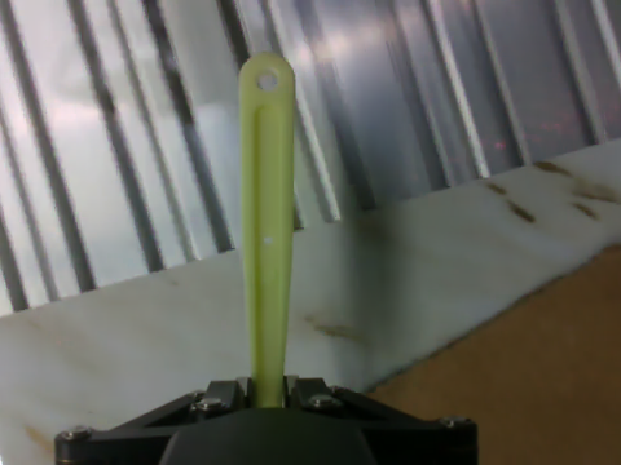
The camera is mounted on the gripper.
How far from the camera would you say the point at (353, 280) is?
Answer: 31.1cm
I'm checking: the point at (364, 376) further than 52cm from the camera?
Answer: no
i need the depth for the point at (500, 141)
Answer: 30.9cm
What distance is the point at (111, 336) from the camera at?
Answer: 31.4cm
What's the camera's distance to the point at (562, 255)?
Answer: 30.8cm
